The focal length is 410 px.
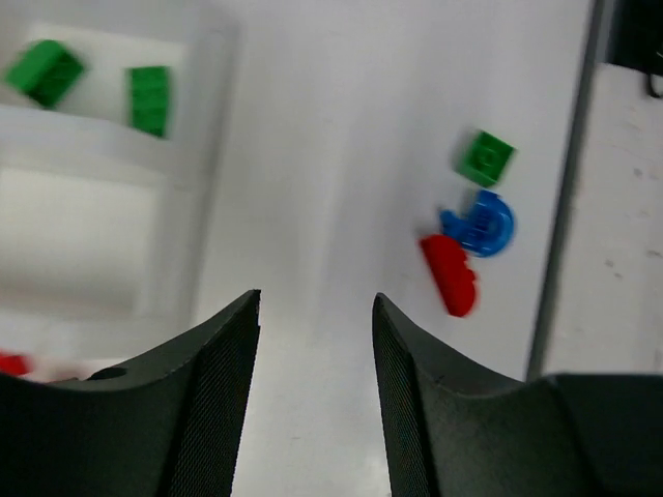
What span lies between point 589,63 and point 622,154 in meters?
0.08

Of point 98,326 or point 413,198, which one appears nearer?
point 98,326

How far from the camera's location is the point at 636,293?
0.32 meters

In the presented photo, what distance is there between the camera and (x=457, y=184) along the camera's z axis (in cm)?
32.5

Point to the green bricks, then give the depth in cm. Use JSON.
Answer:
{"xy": [150, 99], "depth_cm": 31.0}

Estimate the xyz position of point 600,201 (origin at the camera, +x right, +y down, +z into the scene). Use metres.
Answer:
(0.218, -0.040, 0.324)

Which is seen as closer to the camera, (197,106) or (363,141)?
(197,106)

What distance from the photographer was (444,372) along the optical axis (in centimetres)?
7.8

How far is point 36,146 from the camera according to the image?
240 millimetres

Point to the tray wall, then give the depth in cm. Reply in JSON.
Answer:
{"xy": [207, 155], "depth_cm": 30.4}

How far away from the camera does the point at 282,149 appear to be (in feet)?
1.06

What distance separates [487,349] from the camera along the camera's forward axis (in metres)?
0.32

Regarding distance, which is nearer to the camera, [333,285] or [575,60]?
[333,285]

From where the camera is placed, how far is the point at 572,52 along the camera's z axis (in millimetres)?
337

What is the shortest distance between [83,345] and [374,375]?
0.650ft

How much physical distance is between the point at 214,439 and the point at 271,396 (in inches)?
8.83

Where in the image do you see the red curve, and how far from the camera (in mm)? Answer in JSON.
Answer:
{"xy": [449, 273], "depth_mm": 293}

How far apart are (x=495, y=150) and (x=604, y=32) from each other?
0.15m

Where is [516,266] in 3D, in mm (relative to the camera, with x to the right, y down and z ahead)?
(149, 12, 322)

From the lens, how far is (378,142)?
0.33 m
